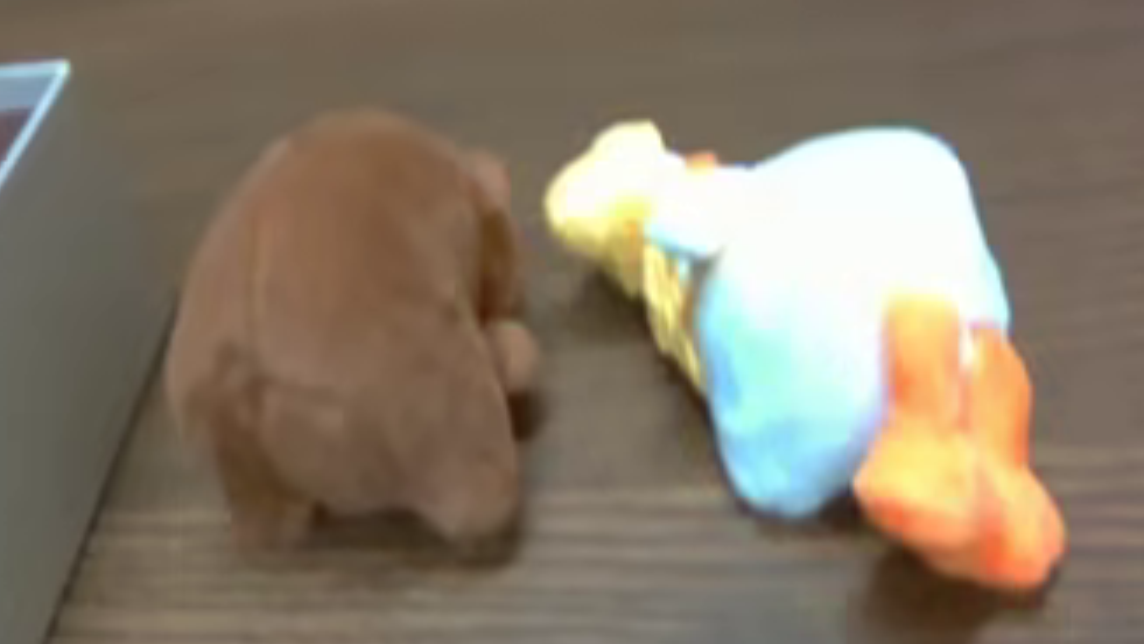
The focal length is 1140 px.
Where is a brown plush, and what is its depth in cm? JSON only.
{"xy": [351, 351], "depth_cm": 25.4}
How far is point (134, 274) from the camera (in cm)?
35.7
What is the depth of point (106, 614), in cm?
29.6
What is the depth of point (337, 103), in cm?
46.4
